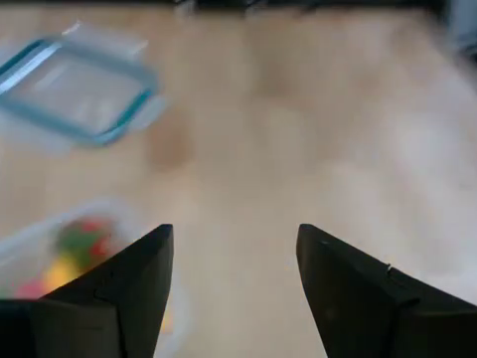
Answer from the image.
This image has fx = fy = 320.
To get the tool pointing straight at the tub at pixel (36, 264), which way do I go and by how much, in m? Count right and up as positive.
=> [-0.150, -0.096]
how far do the fingers have to go forward to get to the tub at pixel (36, 264)
(Unit: m)
=> 0.125
